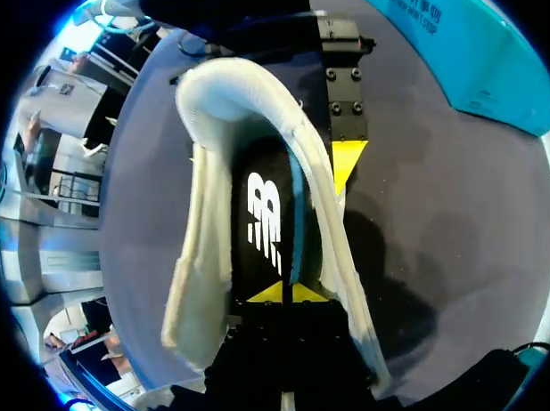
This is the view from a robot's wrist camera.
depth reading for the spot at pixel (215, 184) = 9.5 centimetres
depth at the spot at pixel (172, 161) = 21.2 centimetres
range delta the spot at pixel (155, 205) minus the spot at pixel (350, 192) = 7.0 centimetres
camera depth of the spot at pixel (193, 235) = 8.4 centimetres
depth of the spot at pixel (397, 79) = 13.7 centimetres
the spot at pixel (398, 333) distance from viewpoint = 11.2 centimetres
